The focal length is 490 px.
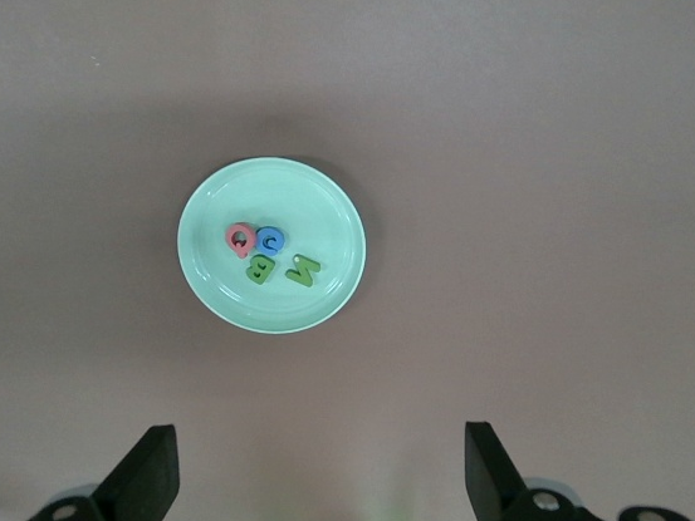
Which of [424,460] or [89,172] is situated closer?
[89,172]

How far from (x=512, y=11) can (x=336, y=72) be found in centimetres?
17.7

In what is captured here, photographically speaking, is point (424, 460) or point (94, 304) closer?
point (94, 304)

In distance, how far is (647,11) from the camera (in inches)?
17.96

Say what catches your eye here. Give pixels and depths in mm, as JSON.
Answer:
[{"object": "mint plate", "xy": [327, 215], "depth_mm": 522}]

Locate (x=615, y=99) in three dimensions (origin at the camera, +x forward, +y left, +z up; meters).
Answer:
(0.485, -0.272, 0.164)

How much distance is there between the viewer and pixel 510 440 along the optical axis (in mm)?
638

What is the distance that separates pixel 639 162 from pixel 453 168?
0.20 metres

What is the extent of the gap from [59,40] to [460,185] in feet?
1.39

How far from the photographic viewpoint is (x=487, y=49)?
18.44 inches

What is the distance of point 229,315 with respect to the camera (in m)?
0.54

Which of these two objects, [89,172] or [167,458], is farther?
[89,172]

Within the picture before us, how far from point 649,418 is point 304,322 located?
1.538 ft

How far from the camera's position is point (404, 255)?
1.786 feet

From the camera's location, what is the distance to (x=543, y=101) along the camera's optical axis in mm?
486

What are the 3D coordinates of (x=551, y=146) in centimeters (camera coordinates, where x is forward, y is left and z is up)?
(50.1, -21.2, 11.9)

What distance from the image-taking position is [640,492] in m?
0.67

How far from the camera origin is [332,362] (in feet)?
1.95
